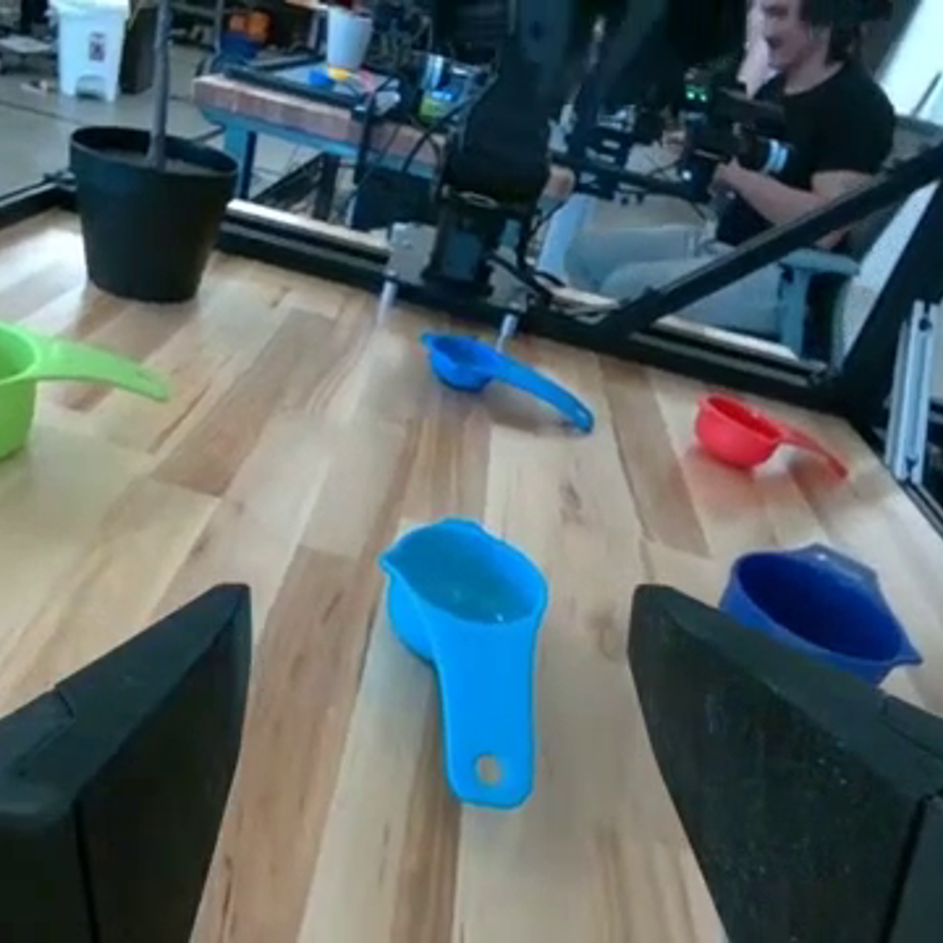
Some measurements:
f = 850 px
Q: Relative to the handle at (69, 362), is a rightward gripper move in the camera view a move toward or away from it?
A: away from
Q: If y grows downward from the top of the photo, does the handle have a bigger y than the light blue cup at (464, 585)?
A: no
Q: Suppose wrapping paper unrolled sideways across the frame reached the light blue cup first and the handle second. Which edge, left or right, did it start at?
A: right
